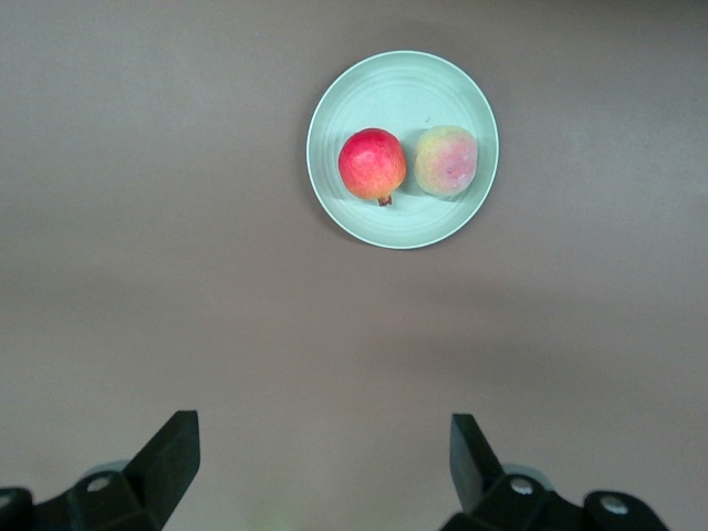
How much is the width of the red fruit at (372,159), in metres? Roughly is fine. 0.07
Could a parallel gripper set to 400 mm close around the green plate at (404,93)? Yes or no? Yes.
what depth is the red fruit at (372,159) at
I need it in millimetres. 451
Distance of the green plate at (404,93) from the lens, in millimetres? 505
